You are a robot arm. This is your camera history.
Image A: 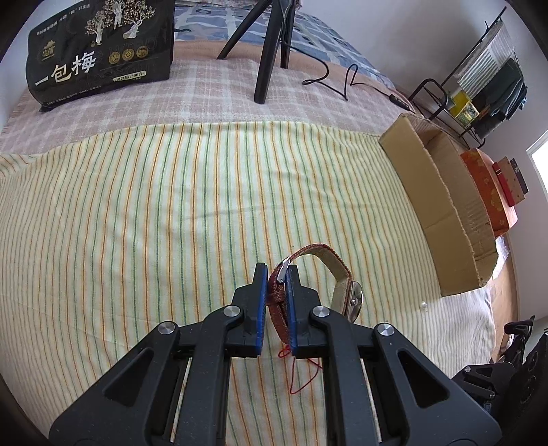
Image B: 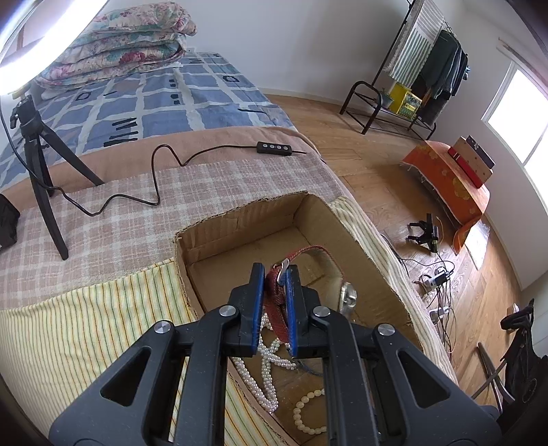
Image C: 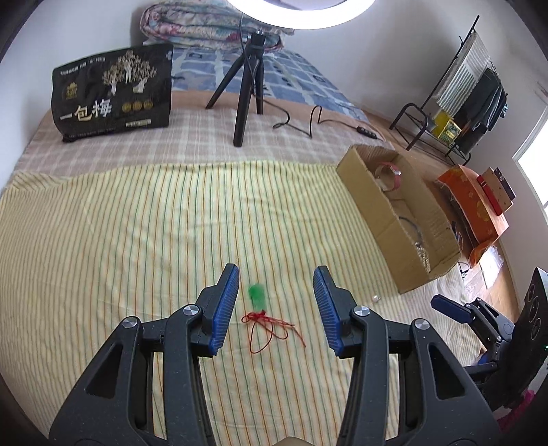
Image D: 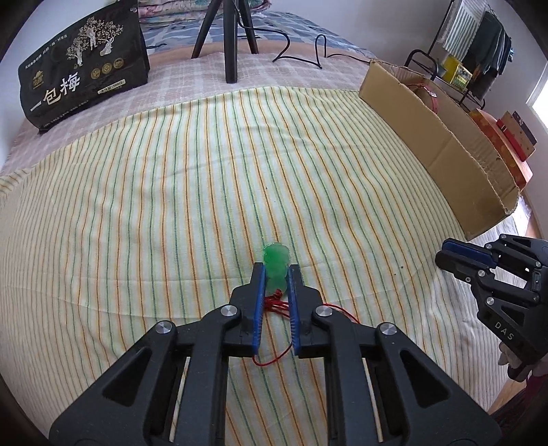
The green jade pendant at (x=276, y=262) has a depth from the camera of 11.8cm.
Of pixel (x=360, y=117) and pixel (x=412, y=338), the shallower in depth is pixel (x=412, y=338).
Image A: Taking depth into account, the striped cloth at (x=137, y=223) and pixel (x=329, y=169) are 18.8cm apart.
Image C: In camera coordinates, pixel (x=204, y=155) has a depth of 29.7cm.
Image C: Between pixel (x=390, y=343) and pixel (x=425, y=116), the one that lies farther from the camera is pixel (x=425, y=116).
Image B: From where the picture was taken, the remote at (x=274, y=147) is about 38.7cm away.
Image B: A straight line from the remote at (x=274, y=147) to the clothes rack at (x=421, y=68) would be 199.2cm long.
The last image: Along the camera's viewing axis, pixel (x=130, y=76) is 20.0cm out.
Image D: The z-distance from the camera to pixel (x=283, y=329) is 10.8cm.
